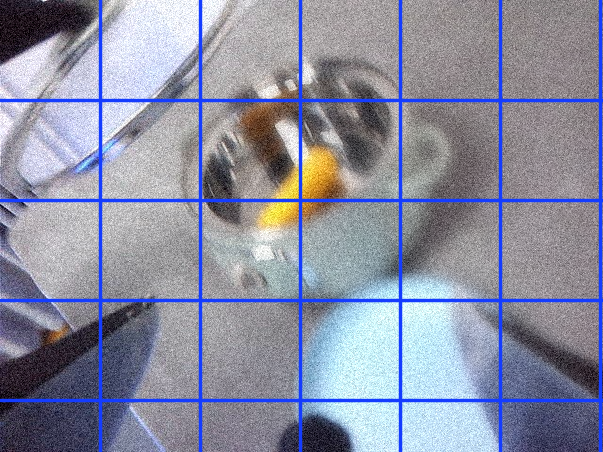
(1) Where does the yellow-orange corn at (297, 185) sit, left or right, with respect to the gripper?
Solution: left
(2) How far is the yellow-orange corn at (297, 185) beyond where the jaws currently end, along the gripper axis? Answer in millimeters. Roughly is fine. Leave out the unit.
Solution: 311
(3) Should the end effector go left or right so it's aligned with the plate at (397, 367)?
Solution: right
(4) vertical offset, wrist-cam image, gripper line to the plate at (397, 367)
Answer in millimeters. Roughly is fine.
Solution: 183 down
